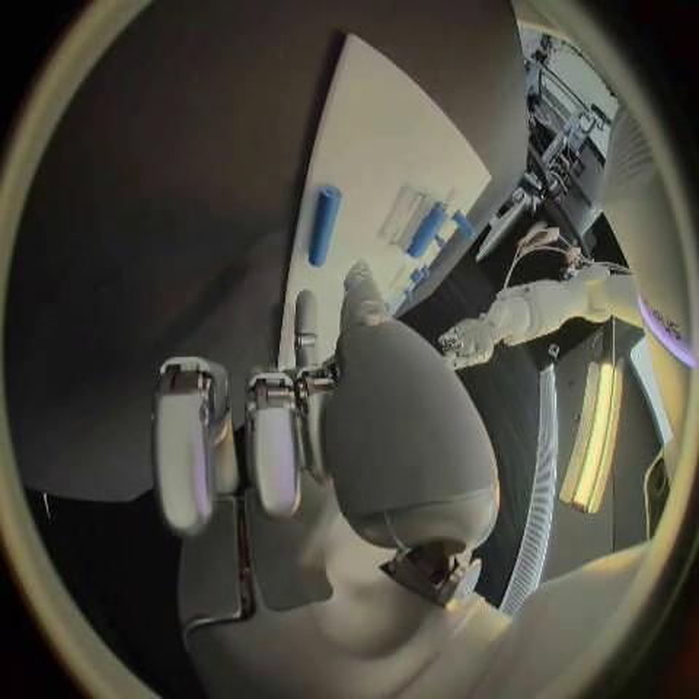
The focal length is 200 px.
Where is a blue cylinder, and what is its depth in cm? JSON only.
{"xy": [328, 197], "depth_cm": 10.3}
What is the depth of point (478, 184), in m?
0.25
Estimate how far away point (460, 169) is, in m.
0.18
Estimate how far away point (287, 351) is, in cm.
25.4
